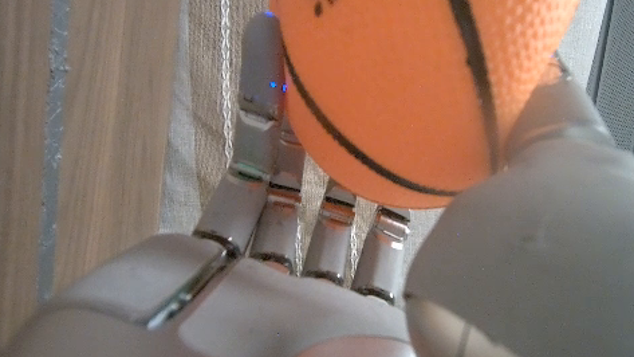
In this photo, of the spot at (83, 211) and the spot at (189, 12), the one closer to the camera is the spot at (83, 211).
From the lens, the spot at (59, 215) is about 254 millimetres away.
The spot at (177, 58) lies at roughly 486 millimetres from the camera.
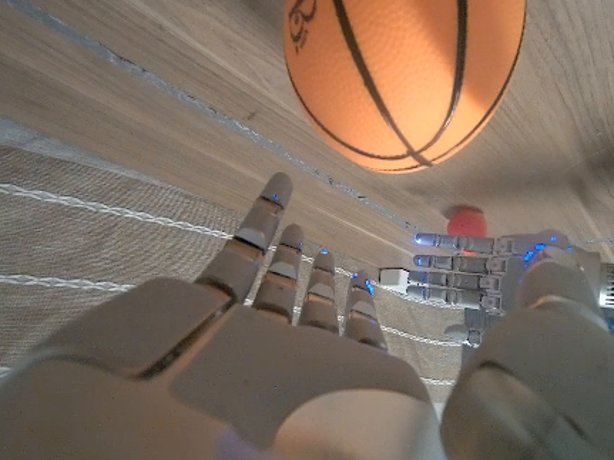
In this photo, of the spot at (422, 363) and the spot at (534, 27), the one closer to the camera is the spot at (534, 27).
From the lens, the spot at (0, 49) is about 330 millimetres away.
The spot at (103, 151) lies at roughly 487 millimetres from the camera.
